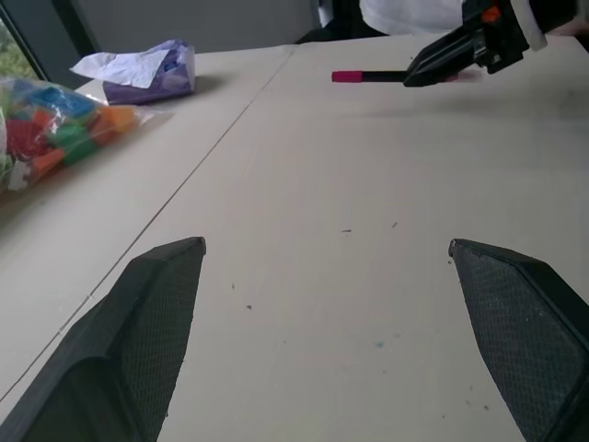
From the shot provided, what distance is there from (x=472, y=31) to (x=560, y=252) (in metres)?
0.181

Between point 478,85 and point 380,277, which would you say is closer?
point 380,277

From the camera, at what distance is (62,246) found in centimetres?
28.0

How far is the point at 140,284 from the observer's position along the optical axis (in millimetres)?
69

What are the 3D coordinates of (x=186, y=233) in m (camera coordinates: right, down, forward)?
(-0.081, 0.008, 0.267)

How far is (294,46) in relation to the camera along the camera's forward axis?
621mm

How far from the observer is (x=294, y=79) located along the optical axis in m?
0.482

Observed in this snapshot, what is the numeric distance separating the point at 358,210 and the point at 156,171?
0.677ft

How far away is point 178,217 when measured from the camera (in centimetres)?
28.3

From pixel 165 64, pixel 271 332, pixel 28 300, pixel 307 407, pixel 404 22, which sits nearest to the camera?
pixel 307 407

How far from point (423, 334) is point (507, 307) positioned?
10.8cm

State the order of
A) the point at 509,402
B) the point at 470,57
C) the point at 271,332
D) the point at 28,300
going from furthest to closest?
the point at 470,57 → the point at 28,300 → the point at 271,332 → the point at 509,402

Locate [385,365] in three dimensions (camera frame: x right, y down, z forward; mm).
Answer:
(42, 67, 168)

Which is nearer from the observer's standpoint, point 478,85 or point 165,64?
point 478,85

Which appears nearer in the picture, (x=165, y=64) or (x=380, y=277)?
(x=380, y=277)

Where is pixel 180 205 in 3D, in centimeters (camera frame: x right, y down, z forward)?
(-9.5, -1.4, 29.6)

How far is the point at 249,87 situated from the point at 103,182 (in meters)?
0.233

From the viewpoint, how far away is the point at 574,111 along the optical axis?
1.000 feet

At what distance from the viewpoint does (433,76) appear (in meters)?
0.305

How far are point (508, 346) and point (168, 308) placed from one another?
7.2 centimetres

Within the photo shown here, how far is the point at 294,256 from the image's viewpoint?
0.755 ft

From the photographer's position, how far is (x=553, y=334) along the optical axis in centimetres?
6.3

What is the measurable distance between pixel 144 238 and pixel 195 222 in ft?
0.130
